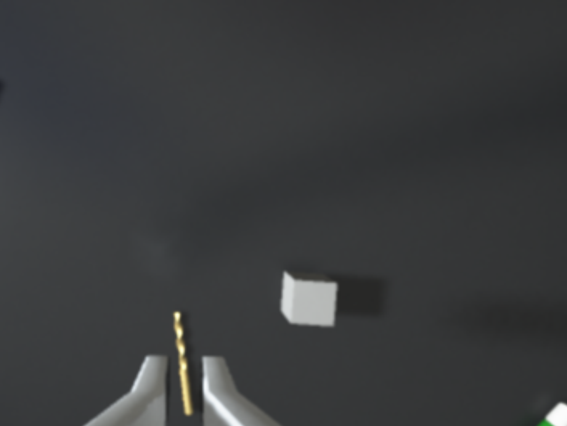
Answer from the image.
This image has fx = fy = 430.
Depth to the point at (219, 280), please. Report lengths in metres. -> 0.229 m
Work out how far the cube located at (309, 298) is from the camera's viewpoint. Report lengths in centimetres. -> 21.8 cm
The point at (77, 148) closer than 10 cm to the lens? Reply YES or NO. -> NO
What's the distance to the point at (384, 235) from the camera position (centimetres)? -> 24.7 cm
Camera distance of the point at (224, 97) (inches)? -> 8.8 in
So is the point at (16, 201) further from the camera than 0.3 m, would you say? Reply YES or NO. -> NO
